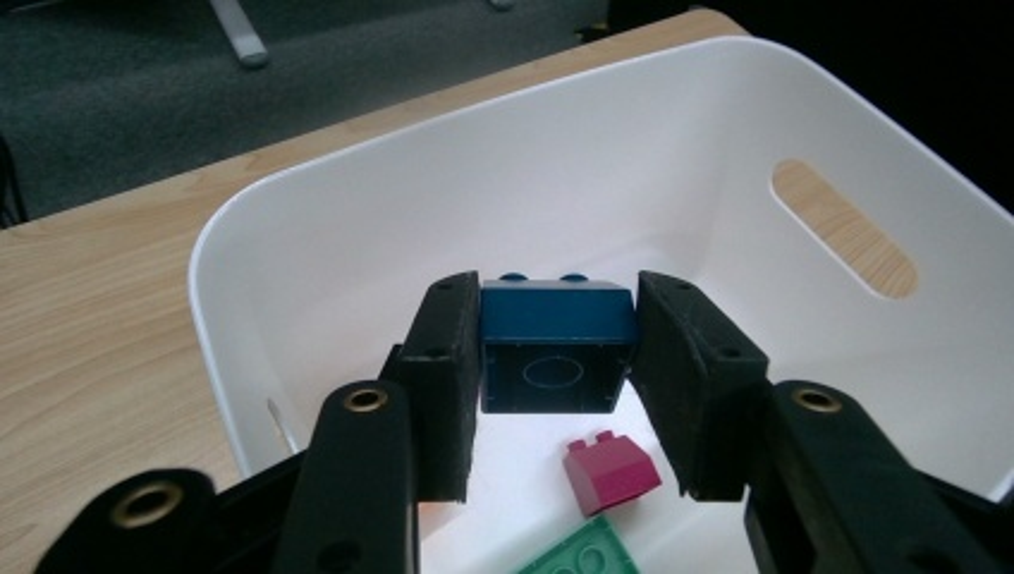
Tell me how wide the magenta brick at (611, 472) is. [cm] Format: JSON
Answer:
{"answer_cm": 3.8}
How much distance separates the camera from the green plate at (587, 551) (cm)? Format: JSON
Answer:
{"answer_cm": 23.5}
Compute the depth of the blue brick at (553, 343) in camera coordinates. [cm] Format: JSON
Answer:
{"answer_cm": 9.7}
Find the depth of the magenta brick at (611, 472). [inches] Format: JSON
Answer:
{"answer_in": 9.3}
